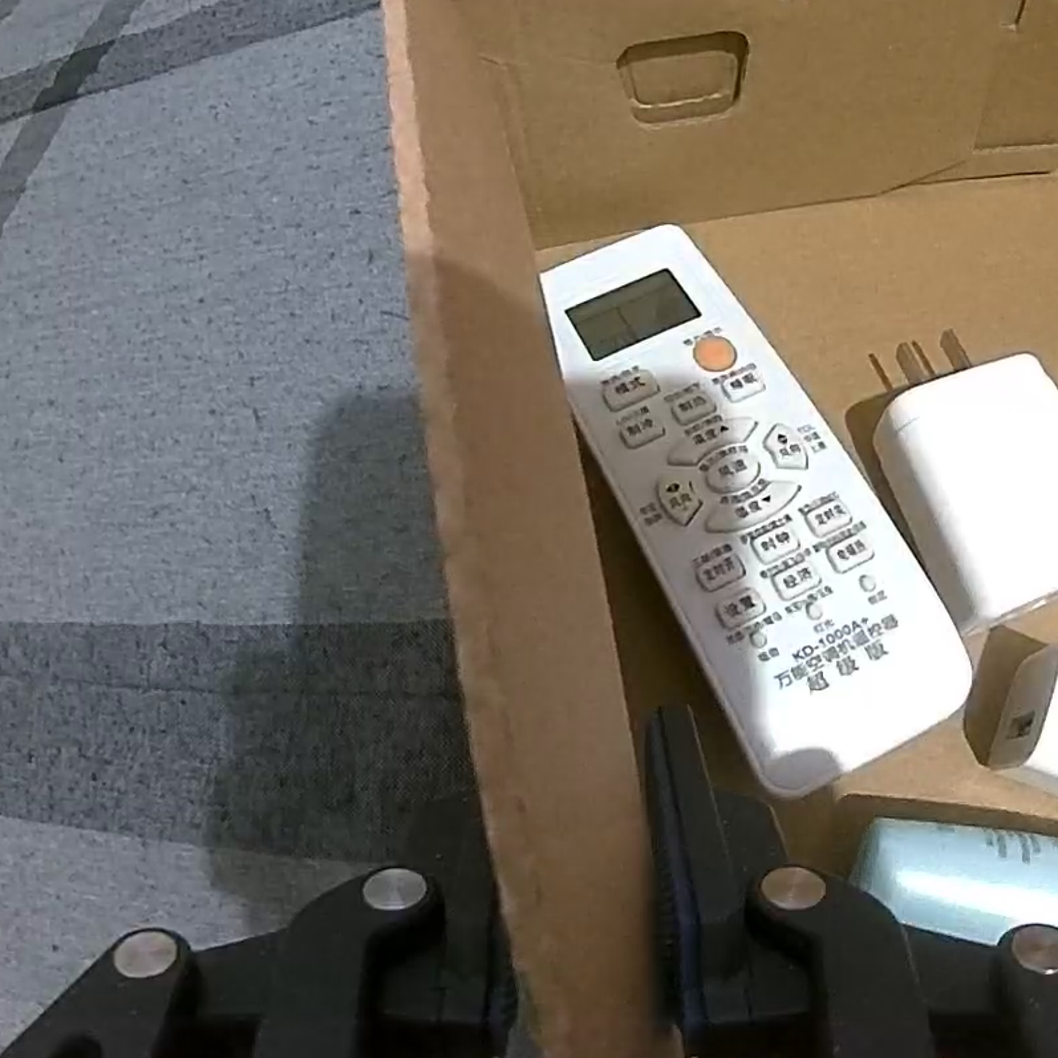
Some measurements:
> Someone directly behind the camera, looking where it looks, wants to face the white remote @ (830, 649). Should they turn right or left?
right
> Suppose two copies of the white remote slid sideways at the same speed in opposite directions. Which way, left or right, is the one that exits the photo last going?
left
